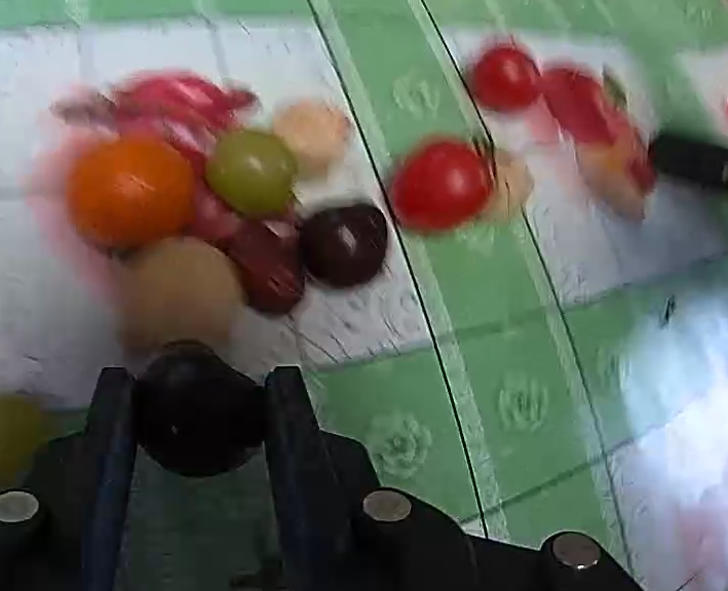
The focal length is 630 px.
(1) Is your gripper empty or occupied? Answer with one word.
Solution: Occupied
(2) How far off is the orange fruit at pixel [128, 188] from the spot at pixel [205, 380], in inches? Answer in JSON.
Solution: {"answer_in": 2.4}
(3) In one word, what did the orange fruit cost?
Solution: Unknown
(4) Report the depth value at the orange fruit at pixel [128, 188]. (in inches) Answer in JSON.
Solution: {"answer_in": 5.9}
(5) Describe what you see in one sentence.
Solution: My black gripper is holding a dark round object above a green and white patterned tablecloth, with an orange fruit, a green one, red ones and other round items lying on it.
